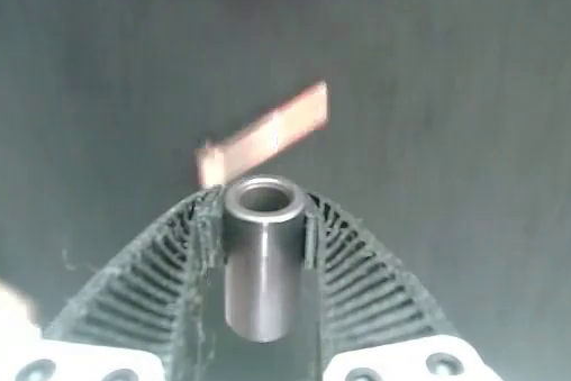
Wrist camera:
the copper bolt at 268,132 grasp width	21 millimeters
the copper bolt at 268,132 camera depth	277 millimeters
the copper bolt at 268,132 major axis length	82 millimeters
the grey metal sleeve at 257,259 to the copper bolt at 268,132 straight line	166 millimeters
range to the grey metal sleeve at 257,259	113 millimeters
